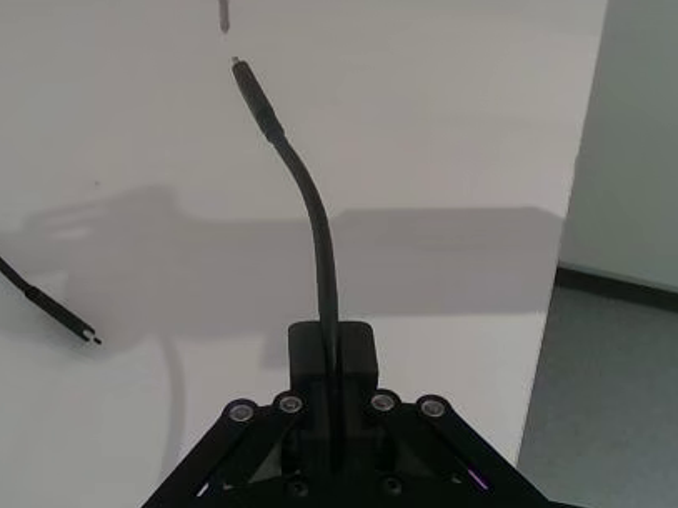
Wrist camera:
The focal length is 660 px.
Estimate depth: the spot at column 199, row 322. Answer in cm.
28.4 centimeters
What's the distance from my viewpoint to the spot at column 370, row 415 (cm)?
14.7 centimeters
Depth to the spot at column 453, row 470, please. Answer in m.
0.134 meters
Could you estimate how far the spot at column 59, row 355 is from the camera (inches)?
10.7 inches
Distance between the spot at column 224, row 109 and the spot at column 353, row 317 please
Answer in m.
0.168 meters
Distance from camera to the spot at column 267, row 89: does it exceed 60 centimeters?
no
